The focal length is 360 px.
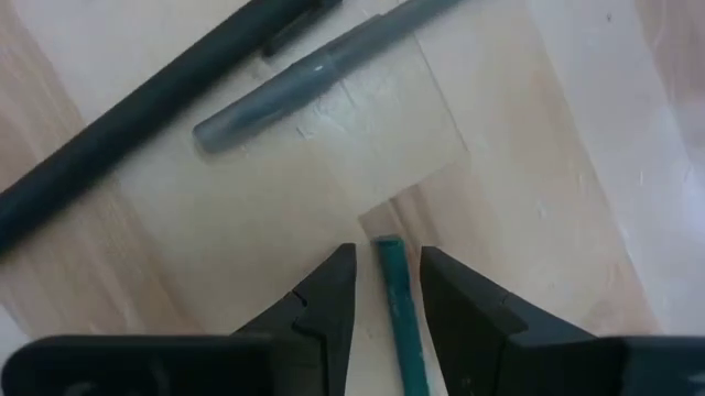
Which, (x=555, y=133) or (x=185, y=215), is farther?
(x=555, y=133)

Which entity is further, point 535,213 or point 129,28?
point 535,213

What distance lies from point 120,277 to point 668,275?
18.1cm

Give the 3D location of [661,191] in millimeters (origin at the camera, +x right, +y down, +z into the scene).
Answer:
(112, -3, 128)

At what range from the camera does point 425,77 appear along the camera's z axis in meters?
0.10

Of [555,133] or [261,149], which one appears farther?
[555,133]

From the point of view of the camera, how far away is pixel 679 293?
13.6 cm

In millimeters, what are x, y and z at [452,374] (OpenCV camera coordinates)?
(22, 40, 81)

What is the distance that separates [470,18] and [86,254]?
0.12 meters

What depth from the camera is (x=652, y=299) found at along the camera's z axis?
0.433 ft

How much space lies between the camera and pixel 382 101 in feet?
0.32

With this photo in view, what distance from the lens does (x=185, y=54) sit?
83 millimetres

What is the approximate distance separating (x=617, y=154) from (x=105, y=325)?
0.526ft

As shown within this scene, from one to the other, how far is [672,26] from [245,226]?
156 mm

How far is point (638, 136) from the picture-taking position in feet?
0.40

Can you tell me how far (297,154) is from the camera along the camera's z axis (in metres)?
0.09

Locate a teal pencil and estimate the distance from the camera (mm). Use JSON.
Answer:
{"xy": [399, 319], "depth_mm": 101}

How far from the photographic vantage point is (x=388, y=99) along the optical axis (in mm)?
97
